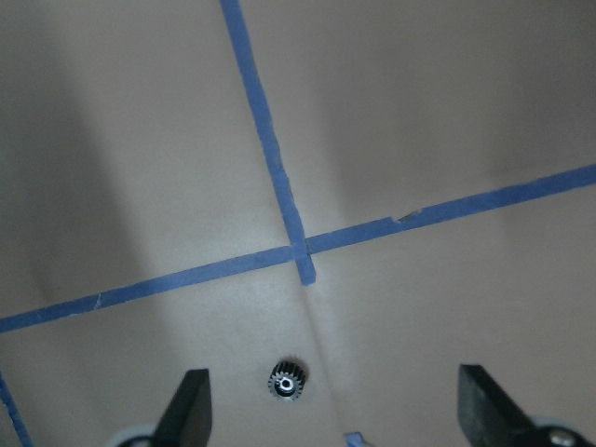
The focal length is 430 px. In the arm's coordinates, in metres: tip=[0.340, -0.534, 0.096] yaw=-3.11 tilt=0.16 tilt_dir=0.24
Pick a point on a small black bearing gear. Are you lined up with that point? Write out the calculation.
Small black bearing gear: at (289, 377)
Where the gripper would land: (346, 298)
Error right in the picture ≈ -0.036 m
Error up in the picture ≈ -0.050 m
Picture right, in the arm's axes = (cos(yaw), sin(yaw)) = (cos(-3.11), sin(-3.11)) = (-1.000, -0.032)
Picture up, in the arm's axes = (-sin(yaw), cos(yaw)) = (0.032, -1.000)
Move = error right × picture right + error up × picture up = -0.036 × (-1.000, -0.032) + (-0.050) × (0.032, -1.000) = (0.034, 0.051) m
Target = tip + move = (0.340, -0.534) + (0.034, 0.051) = (0.374, -0.483) m
Length of the move = √(0.034² + 0.051²) = 0.061 m
Lined up (within 0.02 m)? 0.061 ≥ 0.02, so no
